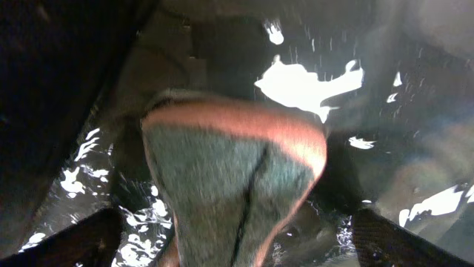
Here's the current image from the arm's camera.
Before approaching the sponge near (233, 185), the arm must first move 0.001 m to the left and 0.022 m up.
